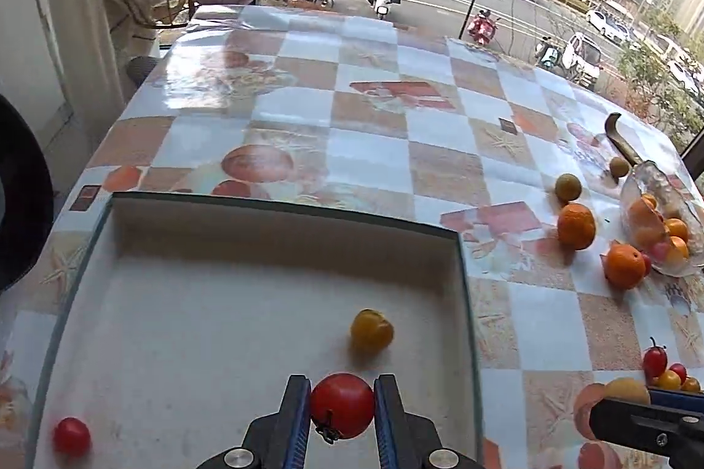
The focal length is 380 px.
If the camera focused exactly on the red cherry tomato at <342, 403>, would the yellow cherry tomato at <372, 330> be blurred because it lies behind the focus or in front of the focus?
Behind the focus

Starting a slow upward pan at the bottom of the picture, which would a viewer see before the other: the yellow cherry tomato at <372, 330> or the red cherry tomato at <342, 403>?
The red cherry tomato

If this photo were mirrored side-to-side, on which side of centre would the shallow grey-edged tray at <465, 299> be: left or right?
Left

